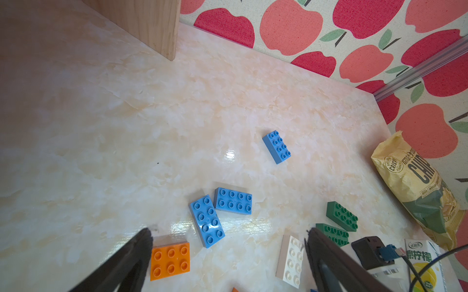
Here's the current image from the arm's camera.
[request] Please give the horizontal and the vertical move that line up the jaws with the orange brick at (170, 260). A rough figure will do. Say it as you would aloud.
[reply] Eight centimetres left, fourteen centimetres down
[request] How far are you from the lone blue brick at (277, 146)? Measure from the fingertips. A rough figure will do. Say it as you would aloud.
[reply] Twenty-eight centimetres
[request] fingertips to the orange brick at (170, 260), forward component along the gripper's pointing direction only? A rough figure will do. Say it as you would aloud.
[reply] Six centimetres
